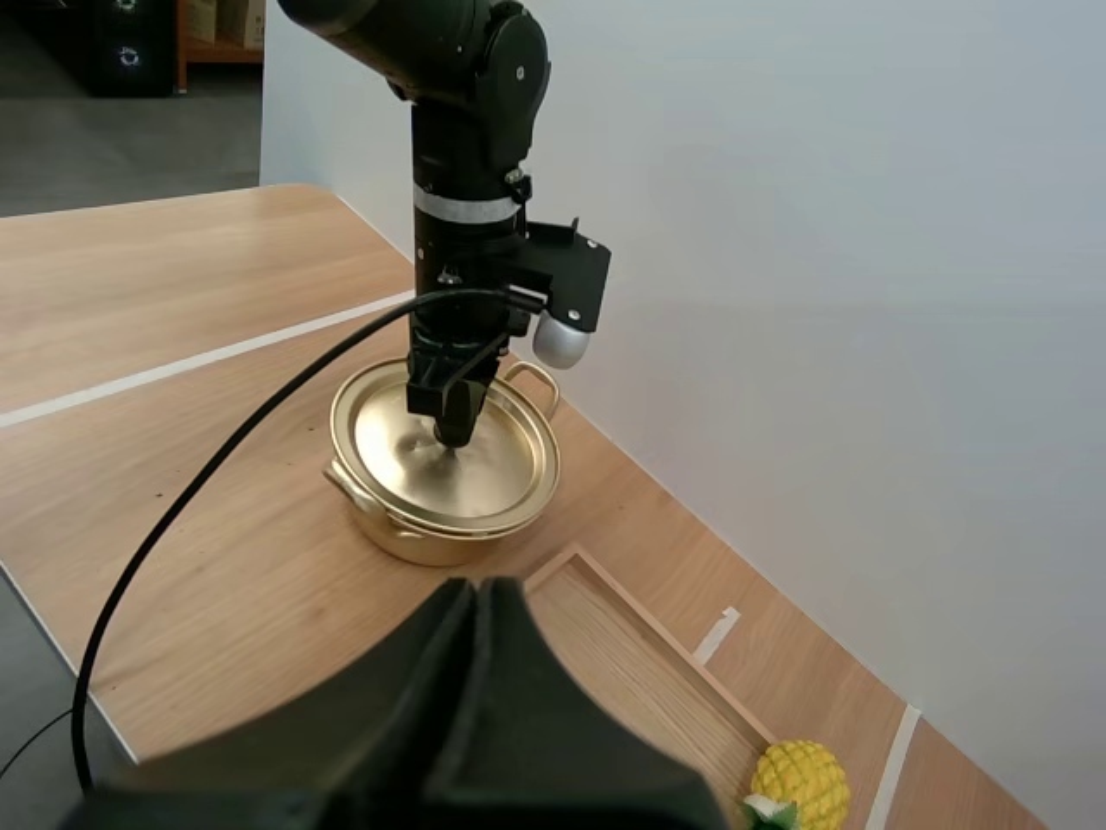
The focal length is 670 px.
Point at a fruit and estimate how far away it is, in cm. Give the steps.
Pixel: (795, 787)
Edge pixels: (752, 785), (847, 785)
Apparent size = 847 - 752 = 95 px
True size: about 5.8 cm
Depth = focal length * true size / apparent size = 670 * 5.8 / 95 = 40.9 cm
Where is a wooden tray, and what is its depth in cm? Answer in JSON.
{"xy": [631, 649], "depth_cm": 49.5}
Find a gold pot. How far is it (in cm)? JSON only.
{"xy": [417, 538], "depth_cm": 44.7}
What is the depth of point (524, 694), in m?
0.074
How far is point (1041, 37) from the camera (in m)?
0.365
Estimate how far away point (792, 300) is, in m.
0.503
